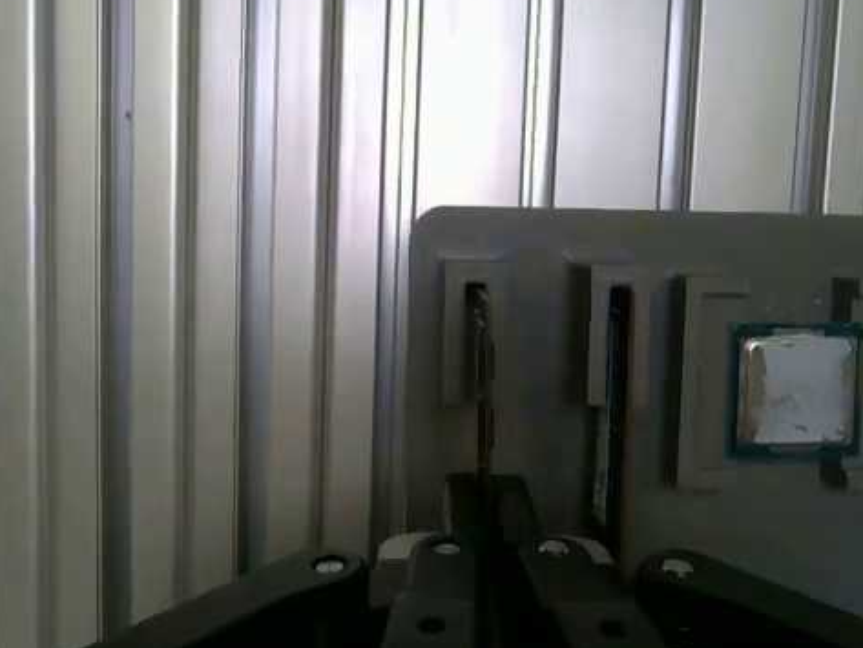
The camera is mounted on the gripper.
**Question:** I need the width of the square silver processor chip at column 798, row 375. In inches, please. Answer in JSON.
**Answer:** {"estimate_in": 1.2}

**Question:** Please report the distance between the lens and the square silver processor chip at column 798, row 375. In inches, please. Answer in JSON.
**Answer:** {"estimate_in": 7.4}

